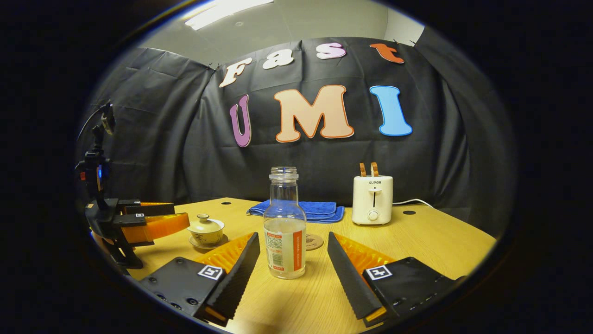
The white toaster seen at (x=372, y=199) further away than the teacup seen at (x=206, y=229)? (yes/no)
Yes.

camera to the round coaster seen at (x=315, y=241) distance pls
Give it in cm.
28.4 cm.

Which lies at a shorter distance from the camera: the point at (x=355, y=70) or the point at (x=242, y=81)?
The point at (x=355, y=70).

Looking at this photo, would you say the point at (x=343, y=275) is nearer to the camera than the point at (x=302, y=270)? (yes/no)
Yes.

